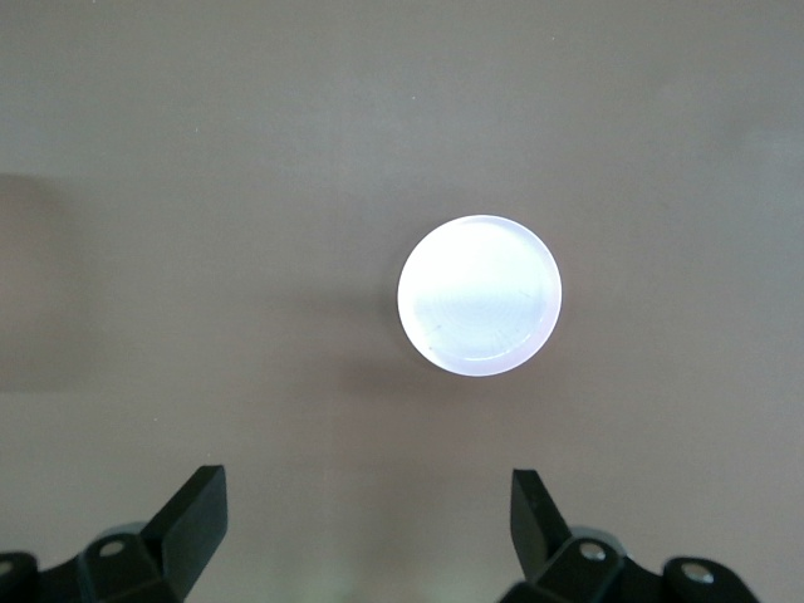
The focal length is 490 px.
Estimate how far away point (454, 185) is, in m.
0.544
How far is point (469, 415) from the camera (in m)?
0.596
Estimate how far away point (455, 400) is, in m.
0.593
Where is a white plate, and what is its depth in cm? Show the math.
Position in the image: (479, 295)
Edge pixels: (422, 353), (538, 237)
Apparent span = √((538 − 422)² + (353 − 237)²) = 164 px
Real span ≈ 18.4 cm
Distance from the camera = focal length × real span / apparent span = 490 × 18.4 / 164 = 55.0 cm
